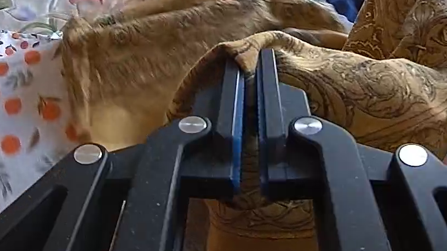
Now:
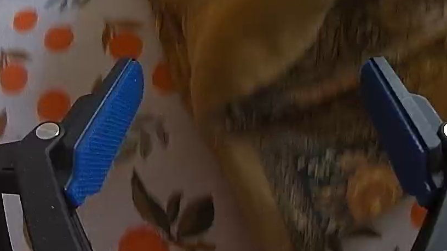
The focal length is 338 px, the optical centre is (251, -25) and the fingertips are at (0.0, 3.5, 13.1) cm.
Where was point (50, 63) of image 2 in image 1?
[8, 120]
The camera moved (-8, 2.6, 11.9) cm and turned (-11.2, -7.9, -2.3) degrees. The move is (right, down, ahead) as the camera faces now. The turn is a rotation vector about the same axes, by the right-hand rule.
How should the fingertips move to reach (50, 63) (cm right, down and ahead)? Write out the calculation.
Match in image 1: (8, 120)
Lens distortion: too large to triangulate
Depth: about 15.8 cm
Right of the camera: about -11.2 cm
Down from the camera: about 4.9 cm
Offset = (right, down, depth) - fingertips = (-11.2, 4.9, 15.8) - (0.0, 3.5, 13.1) = (-11.2, 1.4, 2.7) cm
Would closing now pinch that exact spot? no
